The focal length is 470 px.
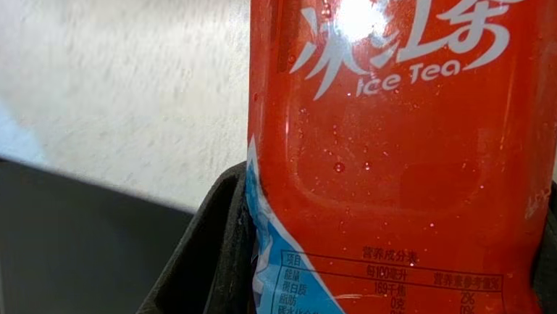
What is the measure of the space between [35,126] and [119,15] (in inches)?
6.27

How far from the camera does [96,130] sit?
0.460 metres

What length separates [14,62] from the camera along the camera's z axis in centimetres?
52.1

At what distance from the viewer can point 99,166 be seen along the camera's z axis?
1.513ft

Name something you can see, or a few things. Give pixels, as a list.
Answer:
- ice tea bottle [413,147]

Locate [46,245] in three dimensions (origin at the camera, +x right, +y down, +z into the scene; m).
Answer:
(-0.341, 0.134, 0.753)

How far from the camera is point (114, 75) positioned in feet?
1.446

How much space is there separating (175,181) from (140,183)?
0.041 metres

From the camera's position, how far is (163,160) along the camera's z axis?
1.366 ft

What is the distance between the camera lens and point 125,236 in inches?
34.22

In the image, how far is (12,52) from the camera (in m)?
0.521

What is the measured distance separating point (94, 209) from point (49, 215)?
0.072 metres

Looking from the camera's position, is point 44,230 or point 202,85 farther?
point 44,230

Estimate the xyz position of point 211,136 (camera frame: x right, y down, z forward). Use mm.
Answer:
(-50, -15, 385)

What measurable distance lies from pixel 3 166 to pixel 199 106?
0.425 metres

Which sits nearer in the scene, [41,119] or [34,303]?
[41,119]

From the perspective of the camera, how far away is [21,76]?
0.517 m
